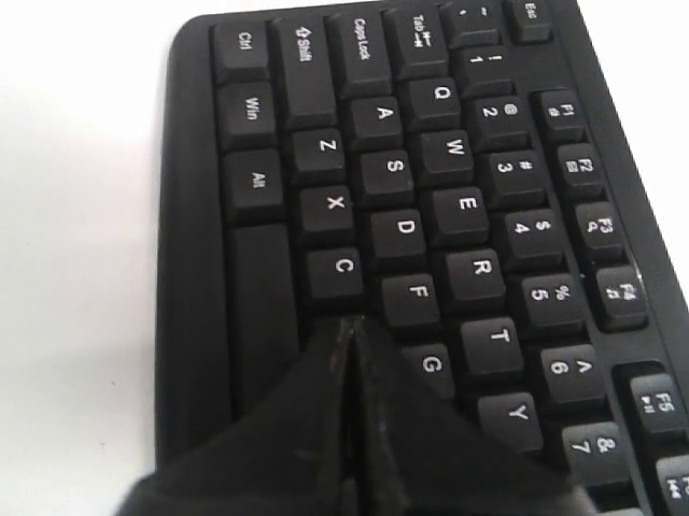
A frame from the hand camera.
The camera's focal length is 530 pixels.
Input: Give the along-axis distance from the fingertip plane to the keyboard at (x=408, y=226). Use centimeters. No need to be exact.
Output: 4 cm
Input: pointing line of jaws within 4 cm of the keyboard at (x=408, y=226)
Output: yes
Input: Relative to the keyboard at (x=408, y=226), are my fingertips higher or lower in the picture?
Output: lower
